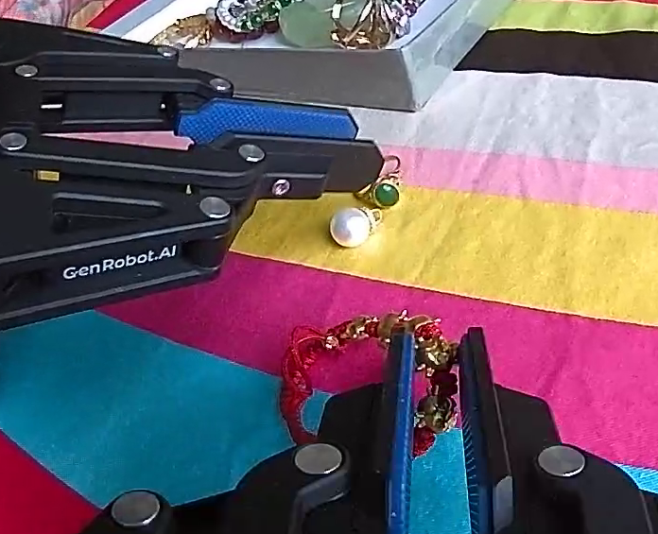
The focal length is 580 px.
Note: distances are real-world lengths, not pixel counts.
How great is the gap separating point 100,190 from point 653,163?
0.588 feet

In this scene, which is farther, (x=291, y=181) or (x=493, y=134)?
(x=493, y=134)

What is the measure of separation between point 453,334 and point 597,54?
0.543 ft

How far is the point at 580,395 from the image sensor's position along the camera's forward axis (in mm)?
140

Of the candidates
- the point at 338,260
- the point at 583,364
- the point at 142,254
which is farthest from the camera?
the point at 338,260

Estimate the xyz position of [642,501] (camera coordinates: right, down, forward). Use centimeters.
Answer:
(3.8, 3.1, 6.3)

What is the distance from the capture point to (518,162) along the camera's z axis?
20.7 centimetres

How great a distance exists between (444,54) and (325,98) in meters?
0.061

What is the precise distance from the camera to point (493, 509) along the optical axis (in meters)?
0.071

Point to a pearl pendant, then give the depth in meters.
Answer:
(349,229), 0.200 meters

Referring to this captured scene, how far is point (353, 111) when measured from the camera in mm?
264

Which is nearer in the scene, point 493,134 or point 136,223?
point 136,223

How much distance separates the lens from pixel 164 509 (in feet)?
0.231

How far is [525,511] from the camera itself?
7.0cm

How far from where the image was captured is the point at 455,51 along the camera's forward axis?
0.258 m

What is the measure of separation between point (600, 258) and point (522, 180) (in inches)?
1.84

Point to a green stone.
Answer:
[385, 191]

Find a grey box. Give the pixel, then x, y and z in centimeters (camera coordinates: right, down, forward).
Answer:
[427, 77], at (4.3, -8.3, 24.5)

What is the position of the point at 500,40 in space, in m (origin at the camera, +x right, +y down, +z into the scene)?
(0.086, -0.116, 0.273)

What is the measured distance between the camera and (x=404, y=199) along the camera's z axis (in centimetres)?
21.3
